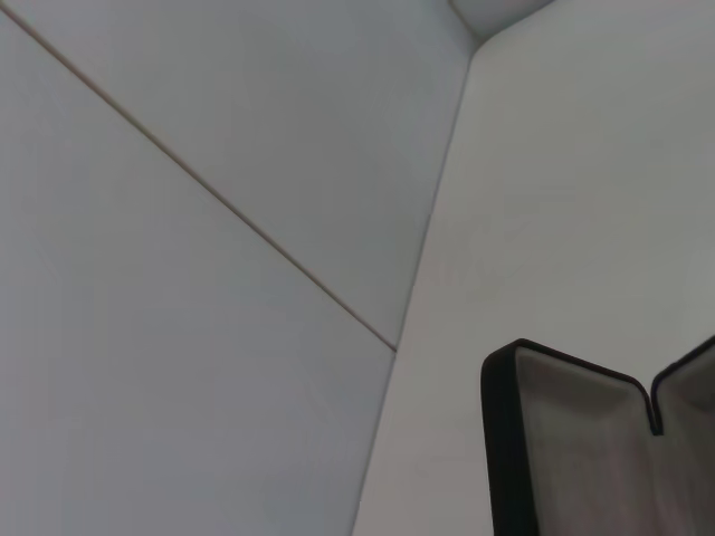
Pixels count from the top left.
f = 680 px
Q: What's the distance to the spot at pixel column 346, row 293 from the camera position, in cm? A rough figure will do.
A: 44 centimeters
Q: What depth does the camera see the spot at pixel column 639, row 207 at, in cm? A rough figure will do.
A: 40 centimeters
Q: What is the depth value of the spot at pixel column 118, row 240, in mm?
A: 323 millimeters
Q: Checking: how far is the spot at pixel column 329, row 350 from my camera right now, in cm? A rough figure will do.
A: 41 centimeters
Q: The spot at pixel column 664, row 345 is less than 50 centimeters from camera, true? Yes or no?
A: yes
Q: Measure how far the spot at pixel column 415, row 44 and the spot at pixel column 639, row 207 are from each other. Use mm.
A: 265 millimeters
